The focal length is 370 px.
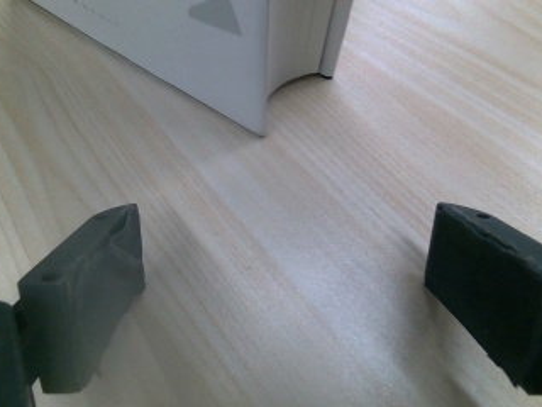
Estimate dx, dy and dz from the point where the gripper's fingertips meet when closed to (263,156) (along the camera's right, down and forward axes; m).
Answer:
(-0.006, -0.022, 0.012)

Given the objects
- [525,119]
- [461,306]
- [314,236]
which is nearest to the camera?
[461,306]

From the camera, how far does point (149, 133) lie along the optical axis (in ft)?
0.420

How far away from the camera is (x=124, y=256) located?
0.080m

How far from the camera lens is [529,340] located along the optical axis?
0.211 feet

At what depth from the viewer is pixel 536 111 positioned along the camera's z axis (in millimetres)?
138

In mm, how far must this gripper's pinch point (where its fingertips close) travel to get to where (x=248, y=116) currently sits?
40

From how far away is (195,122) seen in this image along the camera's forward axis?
0.429ft

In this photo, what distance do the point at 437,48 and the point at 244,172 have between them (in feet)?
0.322

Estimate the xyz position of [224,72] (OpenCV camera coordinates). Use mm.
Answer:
(-15, -42, 118)

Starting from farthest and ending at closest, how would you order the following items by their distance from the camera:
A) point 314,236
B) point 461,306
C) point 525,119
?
1. point 525,119
2. point 314,236
3. point 461,306

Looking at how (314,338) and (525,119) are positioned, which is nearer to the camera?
(314,338)

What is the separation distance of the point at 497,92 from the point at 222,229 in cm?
11.5

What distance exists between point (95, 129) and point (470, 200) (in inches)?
5.04

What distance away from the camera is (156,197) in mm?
116

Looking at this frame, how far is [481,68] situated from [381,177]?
0.226 ft

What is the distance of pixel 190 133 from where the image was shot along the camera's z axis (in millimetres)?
129

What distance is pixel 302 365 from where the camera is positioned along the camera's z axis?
3.70 inches

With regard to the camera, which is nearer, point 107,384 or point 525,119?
point 107,384

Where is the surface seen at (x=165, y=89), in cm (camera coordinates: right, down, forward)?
(-4.0, -4.4, 13.8)

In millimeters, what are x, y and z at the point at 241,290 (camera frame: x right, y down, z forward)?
(-8, 24, 102)

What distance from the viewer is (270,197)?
117mm

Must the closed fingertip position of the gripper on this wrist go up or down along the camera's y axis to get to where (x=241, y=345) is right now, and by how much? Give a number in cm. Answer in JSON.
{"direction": "down", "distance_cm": 3.1}

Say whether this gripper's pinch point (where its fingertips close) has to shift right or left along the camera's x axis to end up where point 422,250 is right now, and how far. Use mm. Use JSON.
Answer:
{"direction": "right", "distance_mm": 42}

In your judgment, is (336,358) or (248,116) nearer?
(336,358)

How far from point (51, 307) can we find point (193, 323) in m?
0.045

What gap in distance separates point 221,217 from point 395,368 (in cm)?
6.3
